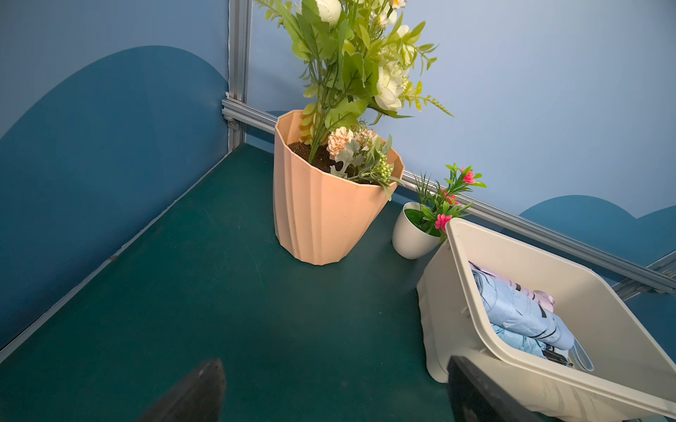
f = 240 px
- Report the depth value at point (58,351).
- 23.5 cm.
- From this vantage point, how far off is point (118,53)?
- 28.4 cm.
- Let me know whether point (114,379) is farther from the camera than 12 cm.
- Yes.
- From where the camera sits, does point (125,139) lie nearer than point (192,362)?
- No.
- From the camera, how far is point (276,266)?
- 37.5 cm.
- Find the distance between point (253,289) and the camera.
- 33.8 cm.
